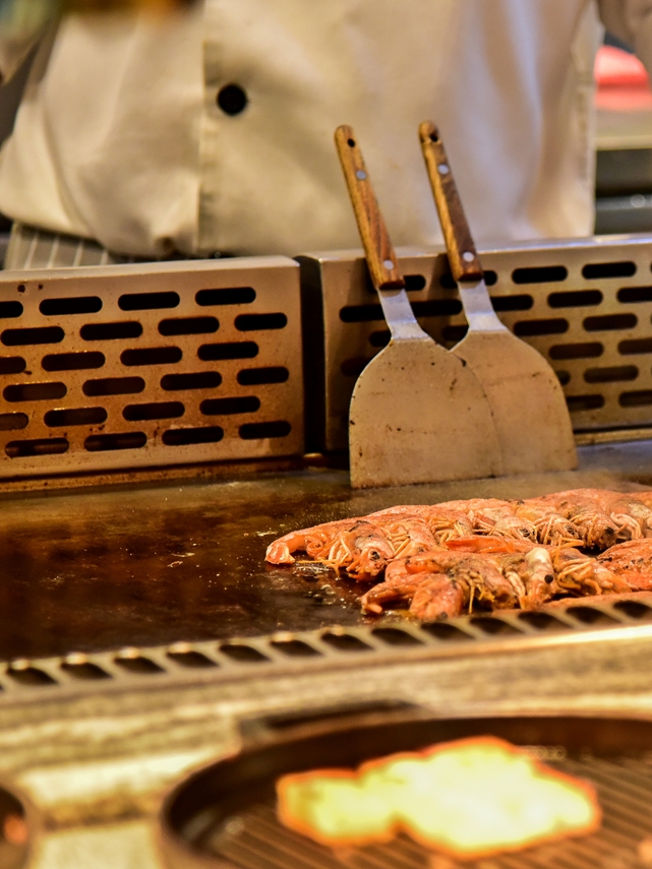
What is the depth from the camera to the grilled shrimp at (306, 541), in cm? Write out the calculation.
Edges: (268, 547), (355, 523)
Actual size parallel to the image plane ~ 5.8 cm
Size in the image = sqrt((355 - 268)**2 + (547 - 523)**2) = 90 px
Focal length ~ 3200 px
Depth = focal length * actual size / size in the image = 3200 * 5.8 / 90 = 206.2 cm
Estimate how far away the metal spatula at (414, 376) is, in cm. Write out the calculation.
Edges: (348, 125), (367, 488)
Actual size parallel to the image plane ~ 24.8 cm
Size in the image = sqrt((367 - 348)**2 + (488 - 125)**2) = 363 px
Depth = focal length * actual size / size in the image = 3200 * 24.8 / 363 = 218.6 cm
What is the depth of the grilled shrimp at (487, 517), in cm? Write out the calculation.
Edges: (437, 504), (536, 541)
Actual size parallel to the image plane ~ 6.8 cm
Size in the image = sqrt((536 - 437)**2 + (541 - 504)**2) = 106 px
Depth = focal length * actual size / size in the image = 3200 * 6.8 / 106 = 205.3 cm
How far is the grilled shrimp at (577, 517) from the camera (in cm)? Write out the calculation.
Edges: (542, 496), (614, 543)
Actual size parallel to the image plane ~ 5.5 cm
Size in the image = sqrt((614 - 542)**2 + (543 - 496)**2) = 86 px
Depth = focal length * actual size / size in the image = 3200 * 5.5 / 86 = 204.7 cm
